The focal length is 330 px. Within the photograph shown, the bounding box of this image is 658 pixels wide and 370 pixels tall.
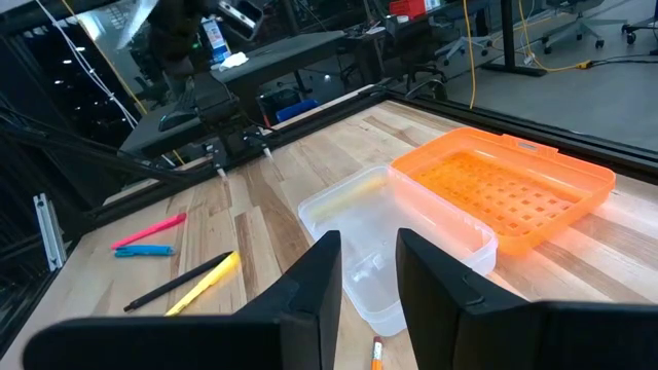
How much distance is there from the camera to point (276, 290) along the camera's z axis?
65mm

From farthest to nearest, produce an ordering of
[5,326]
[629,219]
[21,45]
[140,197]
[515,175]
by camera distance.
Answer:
1. [21,45]
2. [140,197]
3. [5,326]
4. [515,175]
5. [629,219]

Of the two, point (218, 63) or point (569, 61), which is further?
point (569, 61)

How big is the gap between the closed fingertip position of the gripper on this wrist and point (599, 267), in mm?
257

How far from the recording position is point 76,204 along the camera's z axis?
68.4 centimetres

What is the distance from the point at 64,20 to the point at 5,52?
670 mm

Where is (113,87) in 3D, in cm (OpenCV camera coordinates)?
(-214.0, -93.7, 319.5)

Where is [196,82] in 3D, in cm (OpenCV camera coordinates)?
(-27.1, -20.1, 65.4)

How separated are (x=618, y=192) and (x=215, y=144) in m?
0.726

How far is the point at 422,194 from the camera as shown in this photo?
1.219ft

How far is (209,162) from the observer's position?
2.476 feet

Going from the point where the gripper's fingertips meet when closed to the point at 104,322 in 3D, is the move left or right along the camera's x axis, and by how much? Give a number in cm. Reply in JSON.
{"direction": "left", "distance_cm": 3.4}

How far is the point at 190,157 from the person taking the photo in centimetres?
90.4

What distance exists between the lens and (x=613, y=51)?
2.798 metres

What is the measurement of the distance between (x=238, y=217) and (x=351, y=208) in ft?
0.643

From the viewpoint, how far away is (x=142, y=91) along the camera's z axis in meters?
3.298

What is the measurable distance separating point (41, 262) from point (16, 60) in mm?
2843

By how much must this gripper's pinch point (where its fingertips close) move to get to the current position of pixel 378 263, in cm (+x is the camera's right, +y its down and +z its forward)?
(3.6, 6.4, 23.7)

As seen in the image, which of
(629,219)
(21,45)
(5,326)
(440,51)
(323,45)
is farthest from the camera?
(440,51)

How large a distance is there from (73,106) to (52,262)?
331.1cm

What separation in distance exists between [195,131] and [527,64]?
331.6cm

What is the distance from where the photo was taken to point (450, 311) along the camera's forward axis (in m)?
0.063

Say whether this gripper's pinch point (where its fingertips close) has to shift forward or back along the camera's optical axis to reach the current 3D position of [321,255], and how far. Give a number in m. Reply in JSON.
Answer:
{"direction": "back", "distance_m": 0.026}

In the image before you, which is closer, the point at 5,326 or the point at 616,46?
the point at 5,326

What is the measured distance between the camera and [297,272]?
0.073 meters

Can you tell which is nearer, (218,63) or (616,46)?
(218,63)

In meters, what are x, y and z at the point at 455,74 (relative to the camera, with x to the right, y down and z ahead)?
(1.330, -1.204, 3.626)
